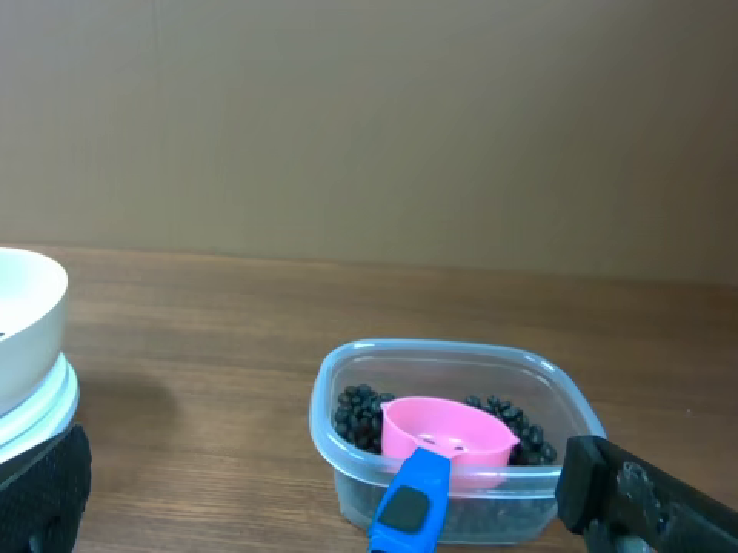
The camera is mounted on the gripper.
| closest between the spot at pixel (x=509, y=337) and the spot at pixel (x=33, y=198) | the spot at pixel (x=509, y=337) |
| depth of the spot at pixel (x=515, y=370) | 34.1 cm |
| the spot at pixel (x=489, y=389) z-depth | 34.7 cm |
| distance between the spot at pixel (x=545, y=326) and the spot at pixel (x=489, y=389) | 21.4 cm |
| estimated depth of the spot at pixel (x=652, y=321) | 56.2 cm |
